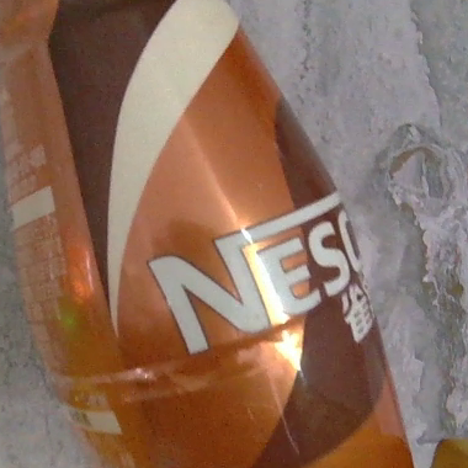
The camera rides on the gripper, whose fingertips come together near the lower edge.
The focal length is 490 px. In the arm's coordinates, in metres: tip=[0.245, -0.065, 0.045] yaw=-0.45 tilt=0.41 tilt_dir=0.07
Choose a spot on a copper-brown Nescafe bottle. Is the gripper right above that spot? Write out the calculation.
Copper-brown Nescafe bottle: at (198, 299)
Going straight down, the gripper lands at: (198, 467)
Gap right in the image ≈ -0.008 m
Gap up in the image ≈ 0.040 m
Image right, in the arm's axes = (cos(yaw), sin(yaw)) = (cos(-0.45), sin(-0.45)) = (0.900, -0.435)
Image up, in the arm's axes = (-sin(yaw), cos(yaw)) = (0.435, 0.900)
Move = gap right · image right + gap up · image up = -0.008 · (0.900, -0.435) + 0.040 · (0.435, 0.900) = (0.010, 0.039) m
New position = tip + move = (0.245, -0.065) + (0.010, 0.039) = (0.255, -0.026) m
Length of the move = √(0.010² + 0.039²) = 0.040 m
Lined up (within 0.02 m)? 0.040 ≥ 0.02, so no
